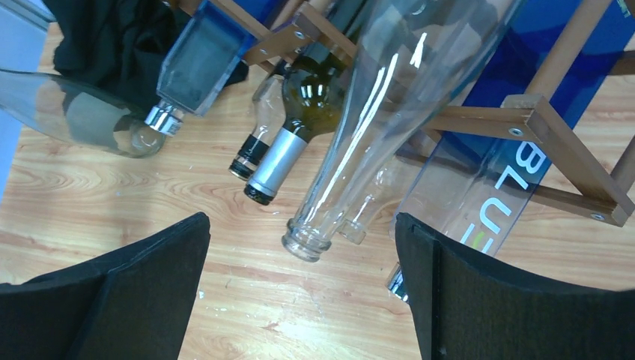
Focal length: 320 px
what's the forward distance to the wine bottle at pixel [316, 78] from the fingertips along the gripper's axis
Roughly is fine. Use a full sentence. To be level with the wine bottle at pixel [316, 78], the gripper must still advance 16cm.
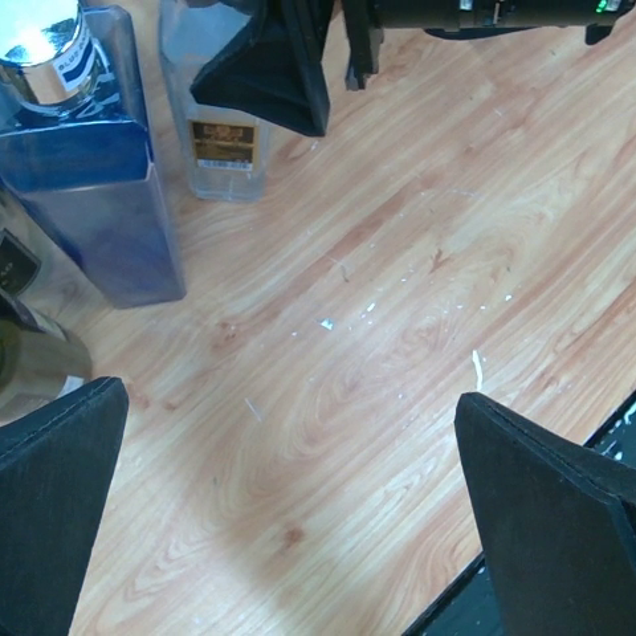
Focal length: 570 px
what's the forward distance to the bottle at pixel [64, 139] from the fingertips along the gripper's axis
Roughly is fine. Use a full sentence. To be level with the bottle at pixel [64, 139], the gripper must still advance 10cm.
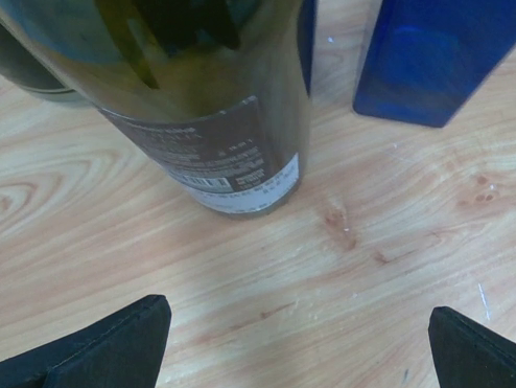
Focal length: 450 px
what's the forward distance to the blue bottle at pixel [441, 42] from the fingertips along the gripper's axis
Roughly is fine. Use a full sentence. To be level with the blue bottle at pixel [441, 42], the gripper must still advance 11cm.
